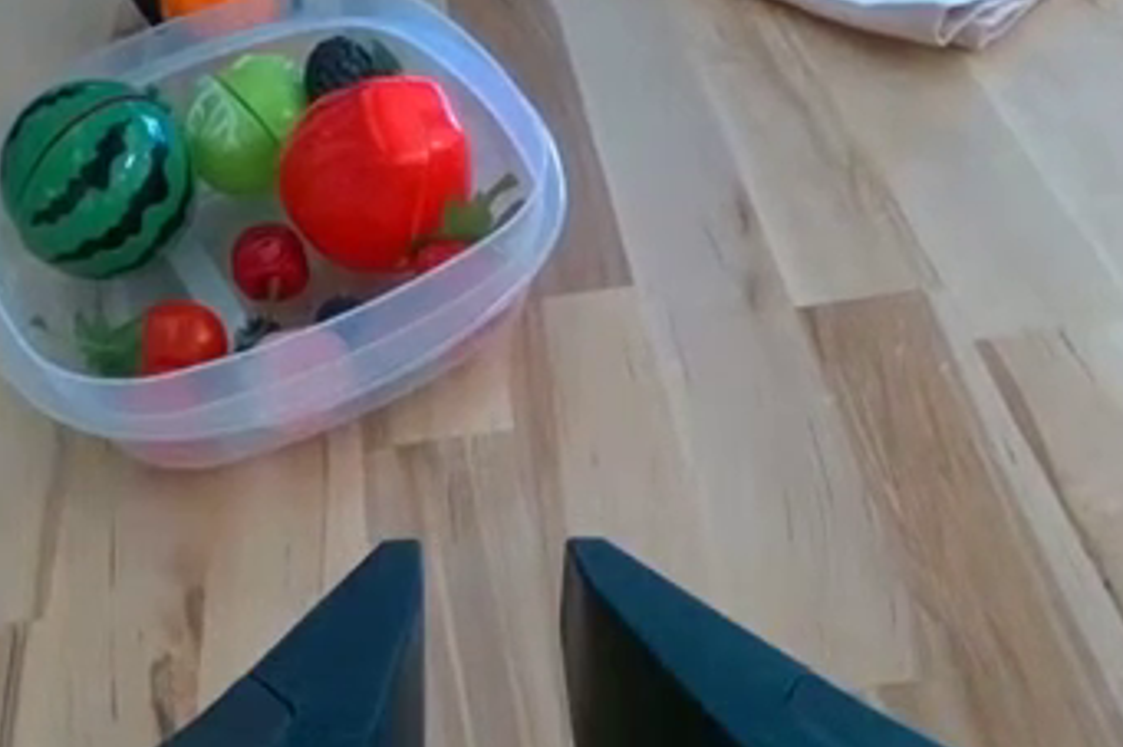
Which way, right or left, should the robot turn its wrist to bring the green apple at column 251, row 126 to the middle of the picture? left
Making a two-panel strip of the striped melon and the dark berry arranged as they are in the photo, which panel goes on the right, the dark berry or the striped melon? the dark berry
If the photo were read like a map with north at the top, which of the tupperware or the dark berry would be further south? the tupperware
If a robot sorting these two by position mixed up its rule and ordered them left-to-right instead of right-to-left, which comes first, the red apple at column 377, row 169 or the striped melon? the striped melon
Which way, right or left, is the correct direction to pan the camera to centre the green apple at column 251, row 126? left
